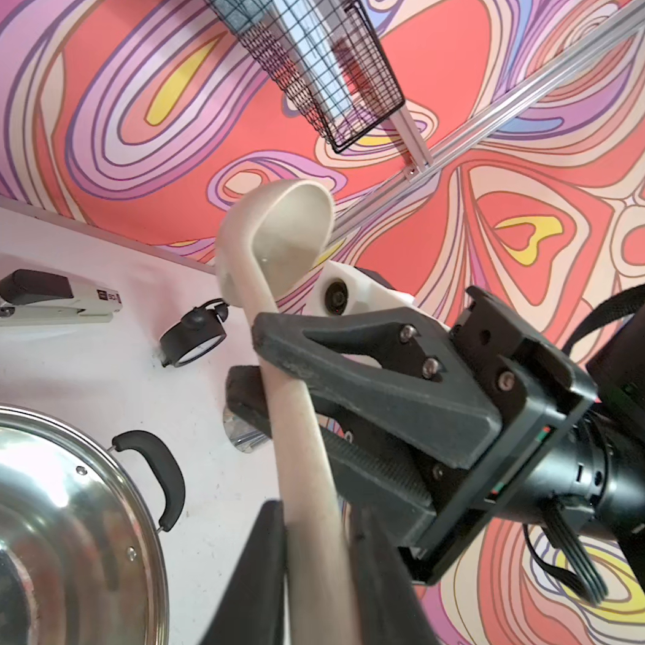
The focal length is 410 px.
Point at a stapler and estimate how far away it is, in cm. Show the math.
Pixel: (49, 305)
Edge pixels: (45, 271), (47, 325)
Apparent size = sqrt((47 - 45)**2 + (325 - 271)**2) = 54 px
Physical size ~ 5.8 cm
Distance = focal length * physical size / apparent size = 410 * 5.8 / 54 = 44.0 cm
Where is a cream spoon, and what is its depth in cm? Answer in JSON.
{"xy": [302, 442], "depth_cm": 10.6}
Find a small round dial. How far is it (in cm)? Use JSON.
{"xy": [191, 344], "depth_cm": 56.1}
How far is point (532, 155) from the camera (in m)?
0.78
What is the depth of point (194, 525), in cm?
50.3
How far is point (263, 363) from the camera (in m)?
0.14
